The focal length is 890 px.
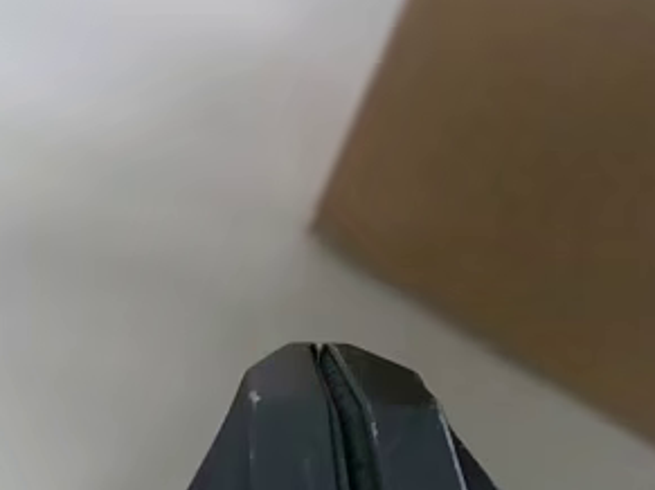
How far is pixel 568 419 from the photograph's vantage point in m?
0.113

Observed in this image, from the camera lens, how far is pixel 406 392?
0.240 feet

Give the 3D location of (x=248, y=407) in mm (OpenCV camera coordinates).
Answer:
(-7, 14, 72)

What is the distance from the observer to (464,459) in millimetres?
68

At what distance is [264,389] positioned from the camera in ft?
0.245

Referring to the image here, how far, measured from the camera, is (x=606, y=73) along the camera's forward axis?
88 mm

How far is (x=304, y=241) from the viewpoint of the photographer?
11.8cm

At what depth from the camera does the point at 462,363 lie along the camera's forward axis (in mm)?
112

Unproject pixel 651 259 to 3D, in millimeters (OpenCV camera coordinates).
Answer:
(33, 2, 94)

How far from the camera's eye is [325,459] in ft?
0.218

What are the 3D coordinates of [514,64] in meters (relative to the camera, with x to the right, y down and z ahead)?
(0.018, -0.017, 0.088)

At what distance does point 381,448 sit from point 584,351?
0.169 ft

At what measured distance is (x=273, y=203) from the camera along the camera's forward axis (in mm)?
120
